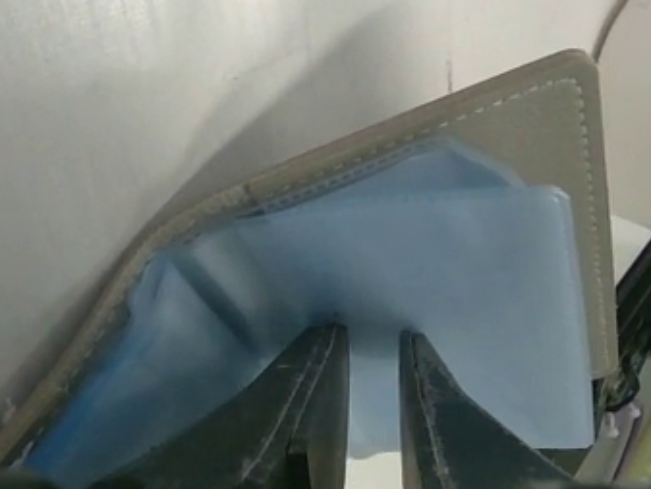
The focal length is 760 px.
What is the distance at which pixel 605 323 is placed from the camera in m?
0.167

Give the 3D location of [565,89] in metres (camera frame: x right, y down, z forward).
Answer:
(0.038, -0.025, 0.119)

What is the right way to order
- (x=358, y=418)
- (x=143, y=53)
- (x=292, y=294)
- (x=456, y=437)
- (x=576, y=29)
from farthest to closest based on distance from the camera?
(x=576, y=29) > (x=358, y=418) > (x=292, y=294) > (x=143, y=53) > (x=456, y=437)

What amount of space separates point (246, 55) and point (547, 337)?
0.075m

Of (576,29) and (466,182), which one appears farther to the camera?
(576,29)

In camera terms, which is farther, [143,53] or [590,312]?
[590,312]

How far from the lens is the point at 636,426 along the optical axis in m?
0.586

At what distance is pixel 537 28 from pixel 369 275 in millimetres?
114

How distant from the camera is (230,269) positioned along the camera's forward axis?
129mm

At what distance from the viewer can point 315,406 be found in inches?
4.31

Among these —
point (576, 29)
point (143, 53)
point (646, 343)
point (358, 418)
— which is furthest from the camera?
point (646, 343)

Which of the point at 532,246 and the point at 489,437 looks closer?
the point at 489,437

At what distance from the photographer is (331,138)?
15.2 cm

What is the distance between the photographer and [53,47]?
0.100 metres

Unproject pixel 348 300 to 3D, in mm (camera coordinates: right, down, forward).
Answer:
(4, 10, 139)

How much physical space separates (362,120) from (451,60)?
3.5 centimetres

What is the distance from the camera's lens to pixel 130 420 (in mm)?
122

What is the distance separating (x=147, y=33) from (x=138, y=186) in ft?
0.075

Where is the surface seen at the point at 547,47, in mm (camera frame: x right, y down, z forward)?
(66, -59, 221)

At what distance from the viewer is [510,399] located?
0.152m

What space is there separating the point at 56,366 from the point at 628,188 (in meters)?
0.224

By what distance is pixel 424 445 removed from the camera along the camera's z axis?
0.086m

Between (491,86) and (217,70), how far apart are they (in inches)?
1.74
